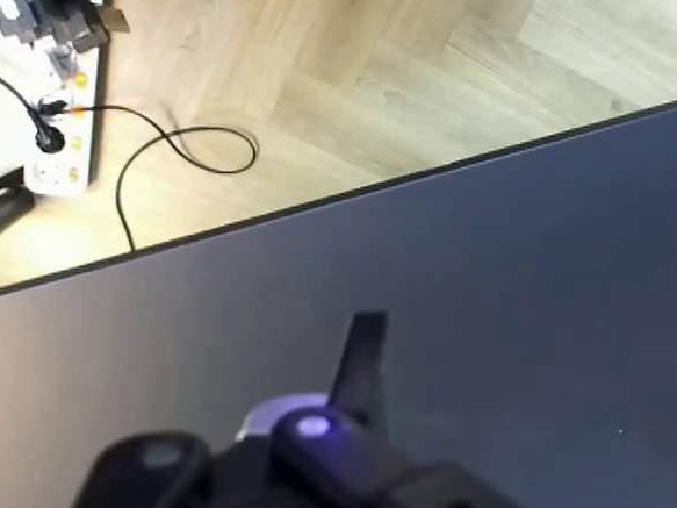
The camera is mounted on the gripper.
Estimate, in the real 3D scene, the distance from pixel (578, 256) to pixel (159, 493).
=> Approximately 474 mm
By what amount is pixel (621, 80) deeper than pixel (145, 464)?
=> Approximately 1253 mm
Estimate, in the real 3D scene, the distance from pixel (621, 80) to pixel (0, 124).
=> Approximately 959 mm
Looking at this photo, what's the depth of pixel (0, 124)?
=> Approximately 1329 mm
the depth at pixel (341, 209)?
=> Approximately 524 mm
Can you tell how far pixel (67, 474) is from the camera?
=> Approximately 552 mm
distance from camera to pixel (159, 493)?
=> Approximately 104 mm
